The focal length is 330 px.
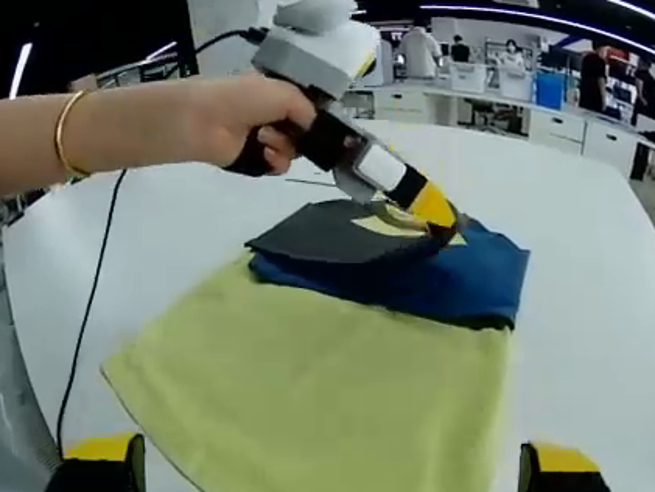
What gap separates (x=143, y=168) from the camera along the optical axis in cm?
102.1

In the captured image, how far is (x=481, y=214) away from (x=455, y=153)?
332mm

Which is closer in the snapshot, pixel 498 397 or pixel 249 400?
pixel 498 397

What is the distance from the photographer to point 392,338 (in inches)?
10.72

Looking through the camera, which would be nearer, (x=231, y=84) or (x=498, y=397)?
(x=231, y=84)

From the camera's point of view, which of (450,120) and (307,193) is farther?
(450,120)

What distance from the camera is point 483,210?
0.467m

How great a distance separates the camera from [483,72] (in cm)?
185.9

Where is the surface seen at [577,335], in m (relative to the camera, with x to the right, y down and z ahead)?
(0.245, 0.078, 0.243)

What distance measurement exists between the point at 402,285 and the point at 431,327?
0.062 meters

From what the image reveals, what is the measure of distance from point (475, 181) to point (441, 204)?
413 millimetres

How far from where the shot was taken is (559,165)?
25.94 inches

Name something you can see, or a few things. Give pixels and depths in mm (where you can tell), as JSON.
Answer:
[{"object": "dark grey sleeve", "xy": [315, 232], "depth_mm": 442}, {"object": "blue band", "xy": [455, 287]}, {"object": "black cable", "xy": [87, 310]}, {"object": "large white bench", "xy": [190, 224], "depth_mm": 534}, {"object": "garment", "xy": [322, 396], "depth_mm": 230}]

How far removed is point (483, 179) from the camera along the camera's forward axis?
579mm

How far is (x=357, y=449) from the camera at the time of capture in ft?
0.622

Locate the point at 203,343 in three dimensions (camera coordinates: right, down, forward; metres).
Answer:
(-0.121, 0.091, 0.289)

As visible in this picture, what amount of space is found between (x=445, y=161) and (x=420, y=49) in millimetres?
2898

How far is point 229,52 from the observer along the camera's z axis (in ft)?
8.470
